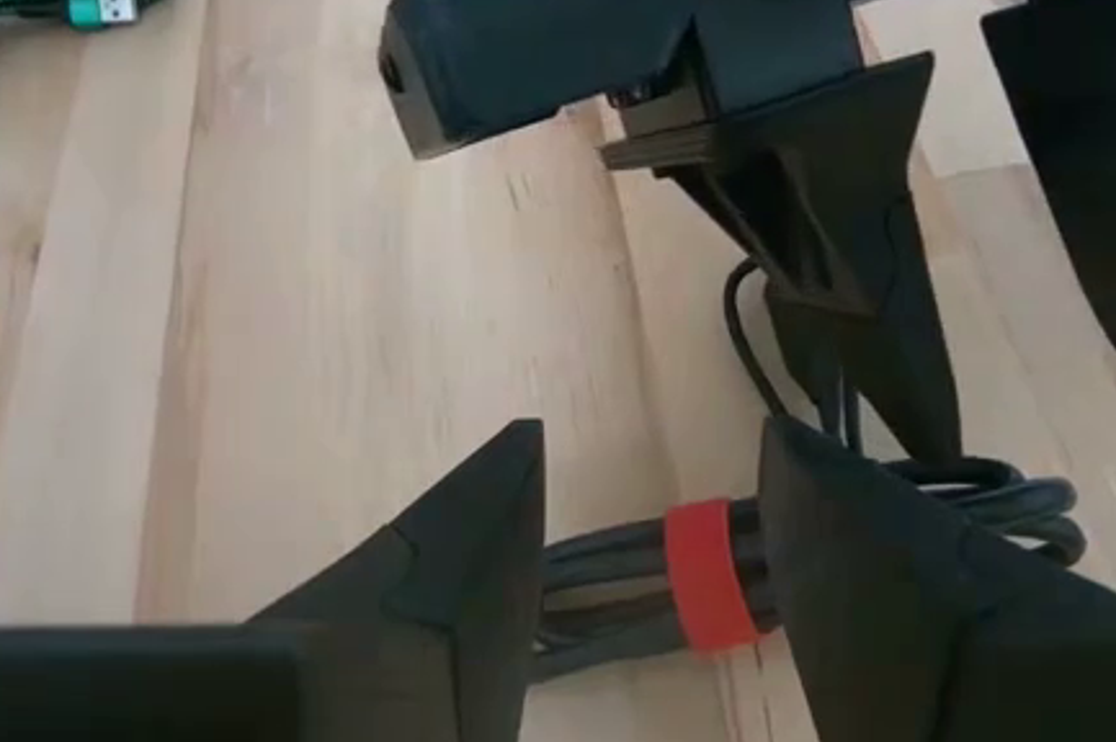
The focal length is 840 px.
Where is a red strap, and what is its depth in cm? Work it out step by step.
Position in the image: (715, 611)
Endpoints: (690, 506), (724, 649)
Size in the image = √((724 - 690)² + (649 - 506)²) = 147 px
Physical size ≈ 2.8 cm
Distance = focal length · physical size / size in the image = 840 · 2.8 / 147 = 16.0 cm
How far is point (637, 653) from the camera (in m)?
0.171
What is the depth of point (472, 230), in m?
0.253
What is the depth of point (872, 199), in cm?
12.3
